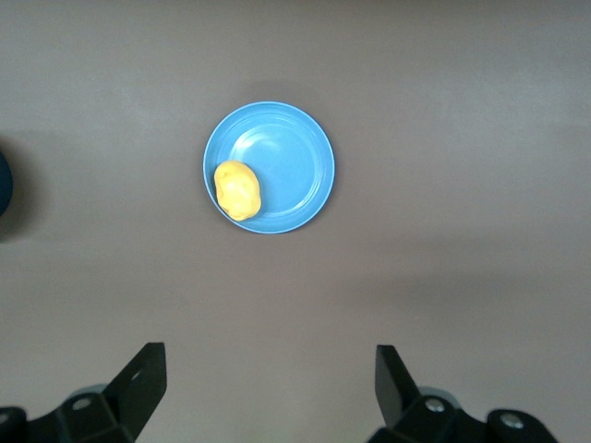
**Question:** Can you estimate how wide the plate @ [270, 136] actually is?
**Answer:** About 199 mm

